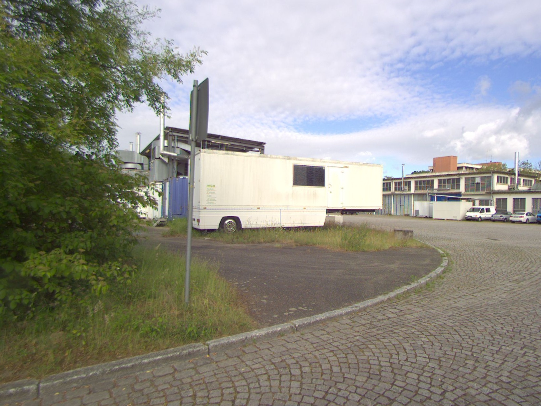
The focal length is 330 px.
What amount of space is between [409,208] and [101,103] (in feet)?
214

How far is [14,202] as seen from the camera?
14.4ft

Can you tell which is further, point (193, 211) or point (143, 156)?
point (143, 156)

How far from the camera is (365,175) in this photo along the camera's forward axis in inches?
714

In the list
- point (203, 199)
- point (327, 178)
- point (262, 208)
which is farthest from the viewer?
point (327, 178)

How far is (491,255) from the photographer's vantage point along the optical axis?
1061 centimetres

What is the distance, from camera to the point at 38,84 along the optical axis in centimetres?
358

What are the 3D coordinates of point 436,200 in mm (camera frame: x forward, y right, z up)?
(50272, 25657, 403)

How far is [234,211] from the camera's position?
14936 millimetres

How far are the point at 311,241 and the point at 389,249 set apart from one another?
116 inches

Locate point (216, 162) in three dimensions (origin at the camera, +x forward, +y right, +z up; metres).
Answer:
(14.54, -2.31, 1.67)

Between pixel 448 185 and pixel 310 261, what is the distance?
56.7 m

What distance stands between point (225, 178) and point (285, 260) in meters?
7.08

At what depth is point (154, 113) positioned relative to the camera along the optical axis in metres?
5.83

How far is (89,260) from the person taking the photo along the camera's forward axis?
5.06 meters

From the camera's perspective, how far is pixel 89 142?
16.3 feet

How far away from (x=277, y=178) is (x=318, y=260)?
25.5ft

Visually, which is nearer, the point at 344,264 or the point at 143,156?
the point at 344,264

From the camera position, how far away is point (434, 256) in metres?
9.38

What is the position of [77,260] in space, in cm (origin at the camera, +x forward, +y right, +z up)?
(516, -289, -82)

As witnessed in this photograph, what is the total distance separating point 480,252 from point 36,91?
12782 mm

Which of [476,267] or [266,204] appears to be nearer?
[476,267]

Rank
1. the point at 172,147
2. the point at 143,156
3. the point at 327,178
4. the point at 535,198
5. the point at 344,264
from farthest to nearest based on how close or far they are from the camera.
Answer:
the point at 535,198
the point at 143,156
the point at 172,147
the point at 327,178
the point at 344,264
